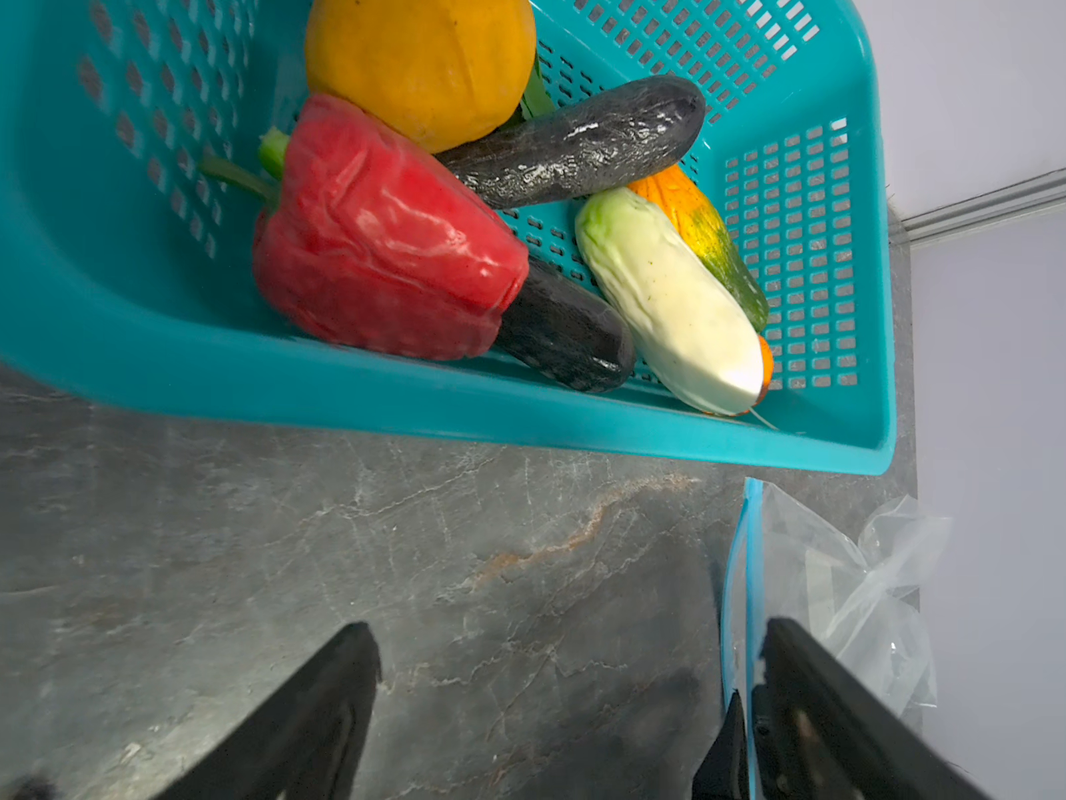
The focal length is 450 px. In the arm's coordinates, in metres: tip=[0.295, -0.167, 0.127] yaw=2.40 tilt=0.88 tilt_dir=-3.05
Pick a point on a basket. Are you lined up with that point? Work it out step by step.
Basket: at (70, 262)
Going straight down, the gripper lands at: (379, 562)
Gap right in the picture ~ -0.077 m
Gap up in the picture ~ 0.062 m
Picture right, in the arm's axes = (cos(yaw), sin(yaw)) = (cos(2.40), sin(2.40)) = (-0.737, 0.675)
Picture up, in the arm's axes = (-sin(yaw), cos(yaw)) = (-0.675, -0.737)
Move = gap right * picture right + gap up * picture up = -0.077 * (-0.737, 0.675) + 0.062 * (-0.675, -0.737) = (0.015, -0.098) m
New position = tip + move = (0.295, -0.167) + (0.015, -0.098) = (0.310, -0.265) m
Length of the move = sqrt(0.015**2 + (-0.098)**2) = 0.099 m
Lined up (within 0.02 m)? 0.099 >= 0.02, so no
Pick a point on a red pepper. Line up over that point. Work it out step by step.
Red pepper: at (390, 265)
Going straight down, the gripper lands at: (379, 562)
Gap right in the picture ~ -0.026 m (as if seen from straight overhead; perspective puts the point's pixel right of the landing spot)
Gap up in the picture ~ 0.085 m
Picture right, in the arm's axes = (cos(yaw), sin(yaw)) = (cos(2.40), sin(2.40)) = (-0.737, 0.675)
Picture up, in the arm's axes = (-sin(yaw), cos(yaw)) = (-0.675, -0.737)
Move = gap right * picture right + gap up * picture up = -0.026 * (-0.737, 0.675) + 0.085 * (-0.675, -0.737) = (-0.038, -0.080) m
New position = tip + move = (0.295, -0.167) + (-0.038, -0.080) = (0.257, -0.247) m
Length of the move = sqrt((-0.038)**2 + (-0.080)**2) = 0.089 m
Already lined up (within 0.02 m)? 0.089 >= 0.02, so no
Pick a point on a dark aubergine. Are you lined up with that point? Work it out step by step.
Dark aubergine: at (616, 137)
Going straight down, the gripper lands at: (379, 562)
Gap right in the picture ~ 0.076 m
Gap up in the picture ~ 0.173 m
Picture right, in the arm's axes = (cos(yaw), sin(yaw)) = (cos(2.40), sin(2.40)) = (-0.737, 0.675)
Picture up, in the arm's axes = (-sin(yaw), cos(yaw)) = (-0.675, -0.737)
Move = gap right * picture right + gap up * picture up = 0.076 * (-0.737, 0.675) + 0.173 * (-0.675, -0.737) = (-0.173, -0.076) m
New position = tip + move = (0.295, -0.167) + (-0.173, -0.076) = (0.122, -0.243) m
Length of the move = sqrt((-0.173)**2 + (-0.076)**2) = 0.189 m
Lined up (within 0.02 m)? 0.189 >= 0.02, so no
